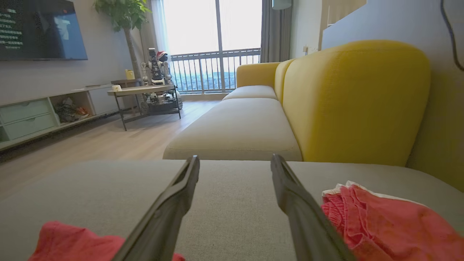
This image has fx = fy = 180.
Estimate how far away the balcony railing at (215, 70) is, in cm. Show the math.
Real size ≈ 83.1 cm
Edge pixels: (214, 52), (217, 92)
Apparent size = √((217 - 214)² + (92 - 52)²) = 40 px
Depth = focal length · real size / apparent size = 180 · 83.1 / 40 = 373.9 cm
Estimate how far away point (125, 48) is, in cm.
319.8
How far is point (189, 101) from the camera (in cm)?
391.6
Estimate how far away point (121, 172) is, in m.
0.470
